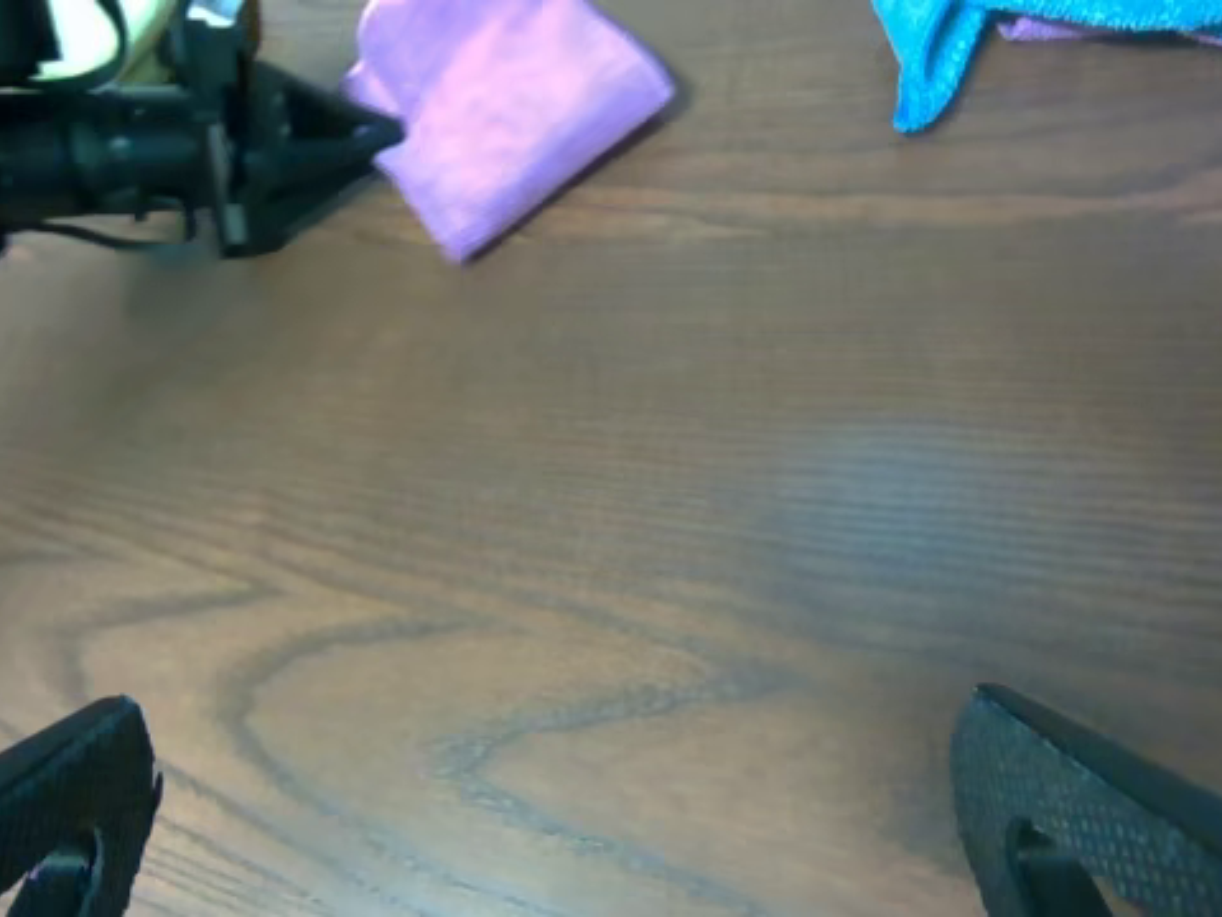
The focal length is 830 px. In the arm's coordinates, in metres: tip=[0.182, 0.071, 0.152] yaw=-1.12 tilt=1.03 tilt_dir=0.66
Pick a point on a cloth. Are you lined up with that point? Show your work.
Cloth: pixel (518, 80)
Where the gripper would land, going straight down: (726, 888)
Error right in the image ≈ -0.053 m
Error up in the image ≈ 0.335 m
Image right, in the arm's axes = (cos(yaw), sin(yaw)) = (cos(-1.12), sin(-1.12)) = (0.436, -0.900)
Image up, in the arm's axes = (-sin(yaw), cos(yaw)) = (0.900, 0.436)
Move = error right × image right + error up × image up = -0.053 × (0.436, -0.900) + 0.335 × (0.900, 0.436) = (0.278, 0.194) m
New position = tip + move = (0.182, 0.071) + (0.278, 0.194) = (0.460, 0.265) m
Distance to move = √(0.278² + 0.194²) = 0.339 m
Lined up (within 0.02 m)? 0.339 ≥ 0.02, so no
